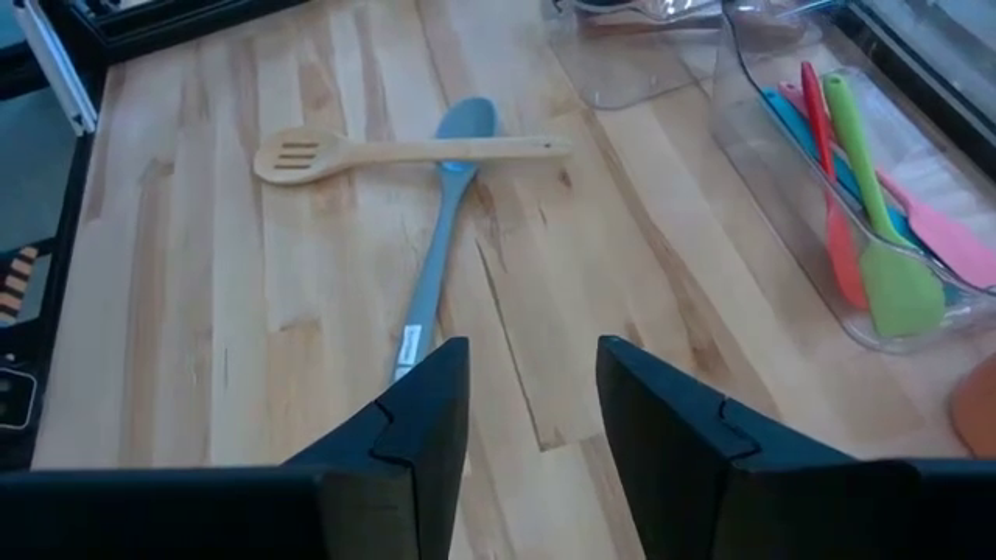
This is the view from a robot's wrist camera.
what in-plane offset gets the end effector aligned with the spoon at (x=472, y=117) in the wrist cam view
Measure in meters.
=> 0.031 m left and 0.030 m up in the gripper's own frame.
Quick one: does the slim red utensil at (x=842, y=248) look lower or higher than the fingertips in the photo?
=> The slim red utensil at (x=842, y=248) is higher in the photo.
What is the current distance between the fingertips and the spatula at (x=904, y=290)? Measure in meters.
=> Estimated at 0.323 m.
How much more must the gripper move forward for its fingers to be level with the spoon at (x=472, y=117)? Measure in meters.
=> Around 0.361 m to go.
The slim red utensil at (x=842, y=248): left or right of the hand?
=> From what I can see, right.
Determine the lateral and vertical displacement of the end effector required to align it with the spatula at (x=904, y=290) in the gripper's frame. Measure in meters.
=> The sideways and vertical offset from the gripper's axis to the spatula at (x=904, y=290) is 0.248 m right and 0.064 m down.
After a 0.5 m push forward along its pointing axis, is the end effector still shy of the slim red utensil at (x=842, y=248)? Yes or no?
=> no
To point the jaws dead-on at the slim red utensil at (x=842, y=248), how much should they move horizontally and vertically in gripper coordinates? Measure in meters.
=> The alignment correction needed for the slim red utensil at (x=842, y=248) in the tool frame is 0.219 m right and 0.044 m down.
